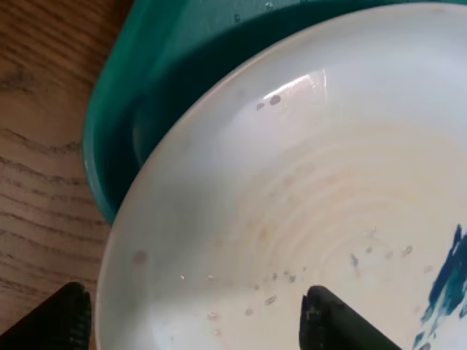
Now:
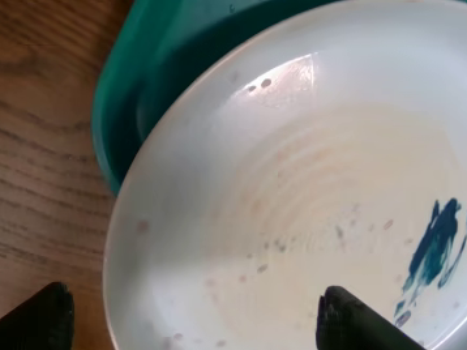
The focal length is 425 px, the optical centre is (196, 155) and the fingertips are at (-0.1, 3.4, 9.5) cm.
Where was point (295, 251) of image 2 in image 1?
[306, 281]
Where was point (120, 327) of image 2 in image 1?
out of view
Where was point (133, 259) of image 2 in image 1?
[130, 293]
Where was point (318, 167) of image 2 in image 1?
[332, 191]
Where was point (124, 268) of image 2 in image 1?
[120, 303]
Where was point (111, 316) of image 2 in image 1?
out of view
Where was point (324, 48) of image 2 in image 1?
[339, 62]
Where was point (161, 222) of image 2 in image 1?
[160, 252]
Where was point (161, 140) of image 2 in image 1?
[161, 162]
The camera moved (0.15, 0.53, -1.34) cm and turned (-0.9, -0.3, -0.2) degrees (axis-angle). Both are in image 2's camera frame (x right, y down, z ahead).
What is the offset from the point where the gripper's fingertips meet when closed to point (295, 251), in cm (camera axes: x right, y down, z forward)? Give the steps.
In image 1: (306, 281)
Lens distortion: small
Corrected for the turn = (306, 281) rotated by (0.9, 0.3, 0.2) degrees = (307, 274)
Shift in y = 274 - 251 = 23 px
Pixels from centre = 274 - 155 = 119 px
Depth = (focal length · move down - pixels from centre · move ahead) / shift = (425 · 0.53 - 119 · (-1.34)) / 23 = (225.25 - (-159.46)) / 23 = 384.71 / 23 = 16.7 cm
Right of the camera = (x - centre x) · depth / focal length = (295 - 196) · 16.7 / 425 = 3.9 cm
Down from the camera = (y - centre y) · depth / focal length = (251 - 155) · 16.7 / 425 = 3.8 cm
From the fingertips = (right, down, depth) - fingertips = (3.9, 3.8, 16.7) - (-0.1, 3.4, 9.5) = (4.0, 0.4, 7.2) cm
Would the fingertips close on that exact spot? no
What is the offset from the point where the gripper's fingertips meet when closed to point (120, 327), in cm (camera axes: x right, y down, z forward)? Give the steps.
In image 1: out of view, so can't triangulate
Estimated depth ≈ 14.2 cm
Right of the camera = (x - centre x) · depth / focal length = (120 - 196) · 14.2 / 425 = -2.5 cm
Down from the camera = (y - centre y) · depth / focal length = (327 - 155) · 14.2 / 425 = 5.7 cm
From the fingertips = (right, down, depth) - fingertips = (-2.5, 5.7, 14.2) - (-0.1, 3.4, 9.5) = (-2.4, 2.3, 4.7) cm
Would the fingertips close on that exact spot? no
